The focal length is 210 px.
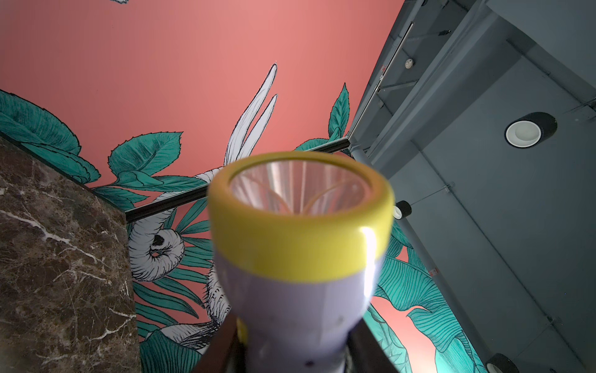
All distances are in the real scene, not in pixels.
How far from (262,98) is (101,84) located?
14.18 inches

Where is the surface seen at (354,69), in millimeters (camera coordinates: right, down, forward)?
(207, -351, 706)

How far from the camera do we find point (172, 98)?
19.57 inches

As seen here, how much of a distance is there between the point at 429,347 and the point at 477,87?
2406 mm

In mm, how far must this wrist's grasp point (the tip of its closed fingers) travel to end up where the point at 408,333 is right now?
846

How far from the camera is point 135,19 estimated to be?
1.159 ft

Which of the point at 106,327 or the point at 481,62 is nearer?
the point at 106,327

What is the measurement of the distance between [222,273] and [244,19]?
0.510 m

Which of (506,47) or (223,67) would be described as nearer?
(223,67)

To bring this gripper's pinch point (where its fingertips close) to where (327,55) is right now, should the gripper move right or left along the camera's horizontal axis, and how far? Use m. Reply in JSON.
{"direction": "right", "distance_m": 0.099}

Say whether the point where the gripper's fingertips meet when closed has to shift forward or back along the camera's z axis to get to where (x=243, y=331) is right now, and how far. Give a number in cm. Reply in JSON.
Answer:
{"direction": "back", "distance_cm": 2.2}

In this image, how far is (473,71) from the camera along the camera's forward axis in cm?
199.7

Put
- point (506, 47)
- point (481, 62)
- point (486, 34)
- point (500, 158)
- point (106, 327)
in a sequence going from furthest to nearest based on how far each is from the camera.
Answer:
1. point (500, 158)
2. point (481, 62)
3. point (506, 47)
4. point (486, 34)
5. point (106, 327)

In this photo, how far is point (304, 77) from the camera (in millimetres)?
633

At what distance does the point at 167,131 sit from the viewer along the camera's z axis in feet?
1.851

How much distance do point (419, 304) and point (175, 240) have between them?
0.905 meters

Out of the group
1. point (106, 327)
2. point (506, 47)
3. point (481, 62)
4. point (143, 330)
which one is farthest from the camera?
point (481, 62)

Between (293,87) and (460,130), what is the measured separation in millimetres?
2601

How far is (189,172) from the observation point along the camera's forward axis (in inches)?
29.06

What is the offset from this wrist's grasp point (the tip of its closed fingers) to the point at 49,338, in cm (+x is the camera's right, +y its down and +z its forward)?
(-39.2, 18.8, 24.1)

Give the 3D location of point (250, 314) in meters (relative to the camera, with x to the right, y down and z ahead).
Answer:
(-0.012, 0.036, 0.060)

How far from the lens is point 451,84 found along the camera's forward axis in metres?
2.060

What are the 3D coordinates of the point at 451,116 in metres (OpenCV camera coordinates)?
(1.828, -0.699, 2.402)

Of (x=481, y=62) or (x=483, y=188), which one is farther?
(x=483, y=188)

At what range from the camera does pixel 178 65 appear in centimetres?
44.4

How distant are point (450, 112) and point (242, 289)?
10.025 feet

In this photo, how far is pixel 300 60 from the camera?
577 mm
